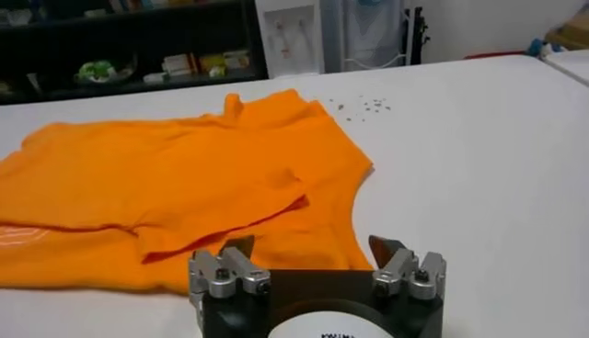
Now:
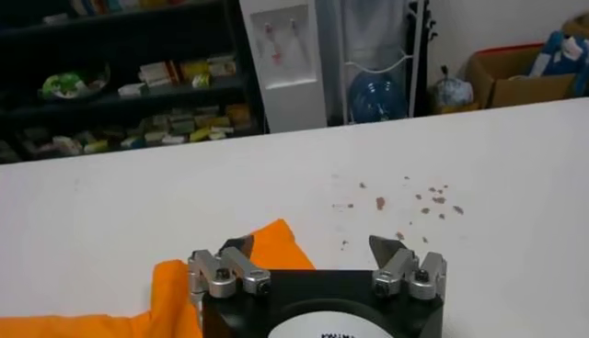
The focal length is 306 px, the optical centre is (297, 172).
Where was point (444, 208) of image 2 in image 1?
[378, 108]
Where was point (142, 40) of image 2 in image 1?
[167, 35]
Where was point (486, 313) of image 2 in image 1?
[386, 145]
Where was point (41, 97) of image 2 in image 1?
[77, 81]
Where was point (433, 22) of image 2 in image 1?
[425, 27]
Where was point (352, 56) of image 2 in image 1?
[354, 55]
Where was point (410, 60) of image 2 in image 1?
[404, 58]
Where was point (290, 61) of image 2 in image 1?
[297, 56]
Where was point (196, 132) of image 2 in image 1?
hidden
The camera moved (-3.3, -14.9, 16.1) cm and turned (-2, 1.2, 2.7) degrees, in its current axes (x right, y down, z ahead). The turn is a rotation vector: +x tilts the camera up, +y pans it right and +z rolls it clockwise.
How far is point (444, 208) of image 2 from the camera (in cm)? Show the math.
In image 1: (378, 108)
Lens distortion: small
Without the rotation = (378, 108) rotated by (2, -1.2, -2.7) degrees = (368, 94)
Disparity in y = 94 - 208 = -114 px
Pixels from centre = 94 - 172 = -78 px
Depth = (focal length * move down - pixels from centre * move ahead) / disparity = (306 * (-14.9) - (-78) * 16.1) / (-114) = (-4559.4 - (-1255.8)) / (-114) = -3303.6 / (-114) = 29.0 cm
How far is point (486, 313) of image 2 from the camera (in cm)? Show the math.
In image 1: (386, 145)
Lens distortion: small
Without the rotation = (386, 145) rotated by (2, -1.2, -2.7) degrees = (378, 130)
Disparity in y = 130 - 313 = -183 px
Pixels from centre = 130 - 172 = -42 px
Depth = (focal length * move down - pixels from centre * move ahead) / disparity = (306 * (-14.9) - (-42) * 16.1) / (-183) = (-4559.4 - (-676.2)) / (-183) = -3883.2 / (-183) = 21.2 cm
